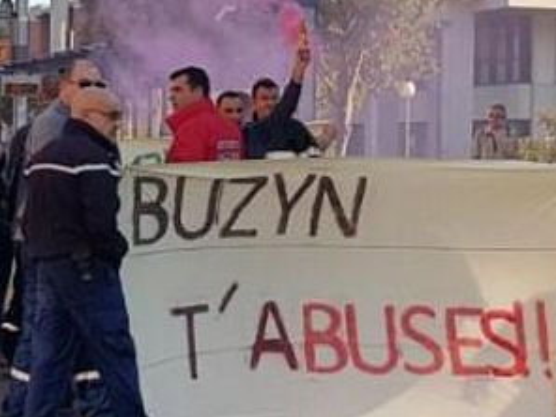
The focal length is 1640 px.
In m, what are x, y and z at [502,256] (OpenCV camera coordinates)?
(1.21, 0.26, 8.78)

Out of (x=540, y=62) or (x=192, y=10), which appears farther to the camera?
(x=540, y=62)

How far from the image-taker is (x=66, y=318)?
24.8 feet

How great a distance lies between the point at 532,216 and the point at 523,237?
5.0 inches

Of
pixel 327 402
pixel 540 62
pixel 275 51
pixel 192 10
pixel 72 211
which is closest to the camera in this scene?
pixel 72 211

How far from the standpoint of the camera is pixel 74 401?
932 cm

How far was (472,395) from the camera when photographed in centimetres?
871

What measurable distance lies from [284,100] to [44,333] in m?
3.35

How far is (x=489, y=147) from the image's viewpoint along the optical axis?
17489mm

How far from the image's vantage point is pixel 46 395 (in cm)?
759

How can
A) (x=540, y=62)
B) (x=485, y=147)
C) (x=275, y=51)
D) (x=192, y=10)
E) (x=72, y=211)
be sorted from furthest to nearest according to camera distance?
(x=540, y=62) > (x=192, y=10) > (x=275, y=51) > (x=485, y=147) > (x=72, y=211)

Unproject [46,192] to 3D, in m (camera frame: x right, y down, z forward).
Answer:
(-1.03, -0.07, 7.36)

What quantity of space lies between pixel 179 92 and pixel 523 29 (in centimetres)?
4897

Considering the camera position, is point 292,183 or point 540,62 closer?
point 292,183

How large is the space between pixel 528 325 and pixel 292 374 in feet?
4.27

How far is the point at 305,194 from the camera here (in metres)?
8.63

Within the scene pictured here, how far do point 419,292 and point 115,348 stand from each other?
6.52 feet

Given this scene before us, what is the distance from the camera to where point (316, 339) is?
28.5ft

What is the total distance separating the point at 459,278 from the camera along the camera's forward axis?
28.8 feet

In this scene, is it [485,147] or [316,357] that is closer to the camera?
[316,357]

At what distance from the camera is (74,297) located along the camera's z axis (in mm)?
7427

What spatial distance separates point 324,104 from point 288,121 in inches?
1214

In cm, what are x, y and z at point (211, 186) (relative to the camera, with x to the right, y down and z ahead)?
(-34, -11, 849)
